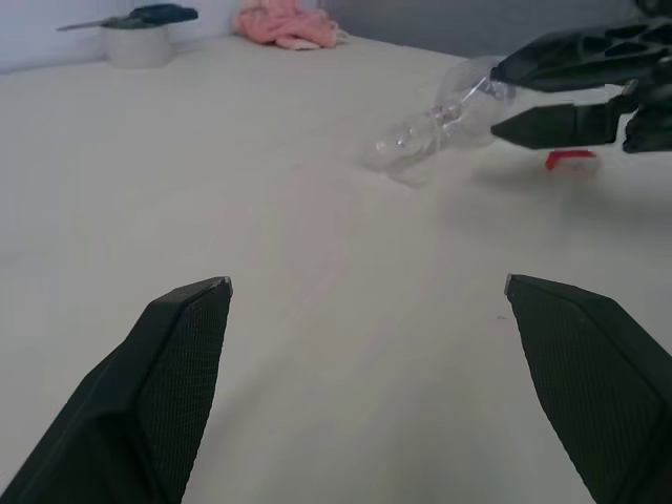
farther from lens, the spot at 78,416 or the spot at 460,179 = spot at 460,179
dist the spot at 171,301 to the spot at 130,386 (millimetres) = 22
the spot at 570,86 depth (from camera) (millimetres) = 201
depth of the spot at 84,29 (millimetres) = 533
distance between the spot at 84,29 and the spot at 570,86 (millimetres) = 591
